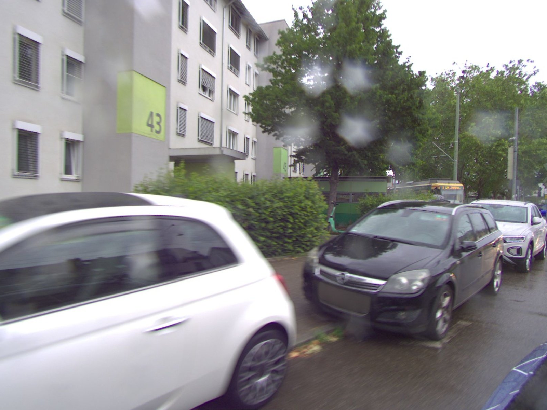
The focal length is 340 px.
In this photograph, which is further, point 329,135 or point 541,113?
point 541,113

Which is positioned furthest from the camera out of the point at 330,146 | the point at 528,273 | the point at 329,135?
the point at 329,135

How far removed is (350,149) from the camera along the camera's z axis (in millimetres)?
13839

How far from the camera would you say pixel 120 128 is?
36.4ft

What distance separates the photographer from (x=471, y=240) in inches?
180

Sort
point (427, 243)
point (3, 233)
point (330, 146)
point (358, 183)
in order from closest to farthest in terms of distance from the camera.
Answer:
point (3, 233) → point (427, 243) → point (330, 146) → point (358, 183)

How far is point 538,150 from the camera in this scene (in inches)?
1312

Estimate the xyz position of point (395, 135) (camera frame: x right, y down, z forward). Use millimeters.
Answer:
(5314, -2940, 15182)

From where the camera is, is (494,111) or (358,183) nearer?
(358,183)

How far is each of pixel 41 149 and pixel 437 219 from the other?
1107 centimetres

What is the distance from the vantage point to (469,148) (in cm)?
3428

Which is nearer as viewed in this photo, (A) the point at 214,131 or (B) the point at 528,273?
(B) the point at 528,273

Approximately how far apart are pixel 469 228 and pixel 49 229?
5.27m

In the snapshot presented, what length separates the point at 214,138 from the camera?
20896mm

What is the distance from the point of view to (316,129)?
13.0 metres

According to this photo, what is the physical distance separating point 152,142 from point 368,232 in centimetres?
934

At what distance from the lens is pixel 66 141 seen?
447 inches

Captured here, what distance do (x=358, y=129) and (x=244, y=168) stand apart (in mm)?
11196

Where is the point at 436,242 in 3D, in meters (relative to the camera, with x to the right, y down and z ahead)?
(2.06, 0.45, 4.46)

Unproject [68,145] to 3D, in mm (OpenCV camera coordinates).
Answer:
(-7306, -2052, 11636)

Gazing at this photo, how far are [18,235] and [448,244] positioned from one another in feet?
14.5

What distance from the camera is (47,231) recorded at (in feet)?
5.15

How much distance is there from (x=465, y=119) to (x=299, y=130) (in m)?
33.7
